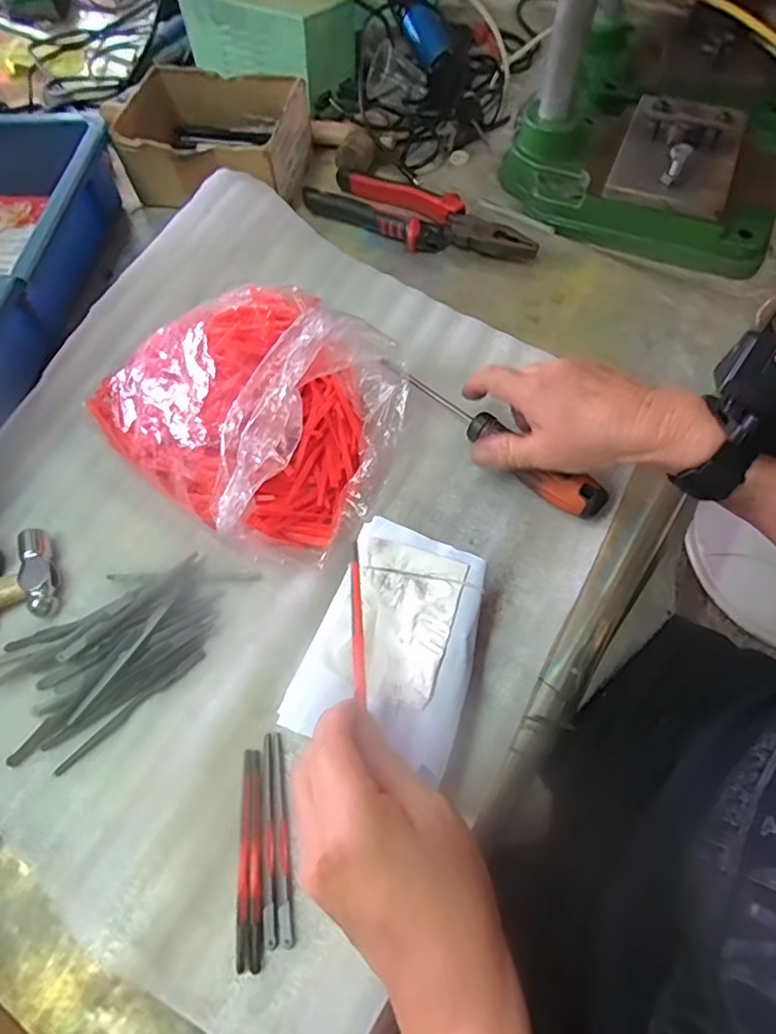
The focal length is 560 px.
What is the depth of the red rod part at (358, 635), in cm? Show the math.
Opposite edges: (354, 543), (360, 708)
Real size across the line of sight ≈ 7.9 cm
Apparent size = √((360 - 354)² + (708 - 543)²) = 165 px
Depth = focal length · real size / apparent size = 560 · 7.9 / 165 = 26.8 cm
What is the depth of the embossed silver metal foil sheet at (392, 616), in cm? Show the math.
Opposite edges: (417, 547), (370, 703)
Real size across the line of sight ≈ 9.3 cm
Apparent size = √((417 - 370)² + (703 - 547)²) = 163 px
Depth = focal length · real size / apparent size = 560 · 9.3 / 163 = 32.0 cm
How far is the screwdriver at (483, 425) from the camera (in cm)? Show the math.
Opposite edges: (408, 381), (605, 506)
Real size across the line of sight ≈ 17.1 cm
Apparent size = √((605 - 408)² + (506 - 381)²) = 233 px
Depth = focal length · real size / apparent size = 560 · 17.1 / 233 = 41.1 cm
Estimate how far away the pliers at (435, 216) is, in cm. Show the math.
Opposite edges: (303, 193), (538, 249)
Real size across the line of sight ≈ 22.6 cm
Apparent size = √((538 - 303)² + (249 - 193)²) = 242 px
Depth = focal length · real size / apparent size = 560 · 22.6 / 242 = 52.3 cm
